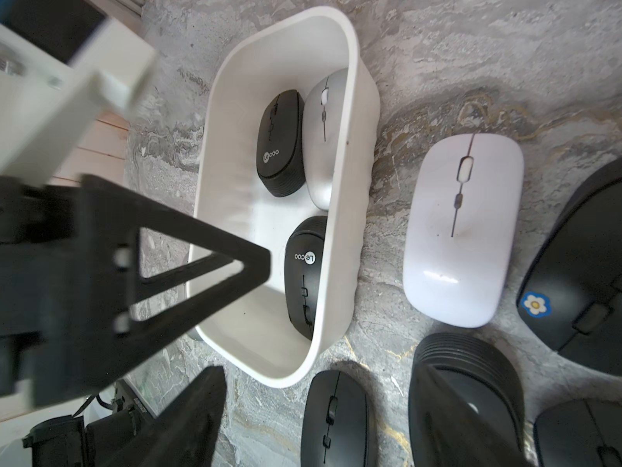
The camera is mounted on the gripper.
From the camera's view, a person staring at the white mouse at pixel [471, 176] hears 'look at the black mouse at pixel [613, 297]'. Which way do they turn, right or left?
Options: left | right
right
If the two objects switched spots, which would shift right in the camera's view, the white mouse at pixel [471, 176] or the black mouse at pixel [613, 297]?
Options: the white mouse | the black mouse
the white mouse
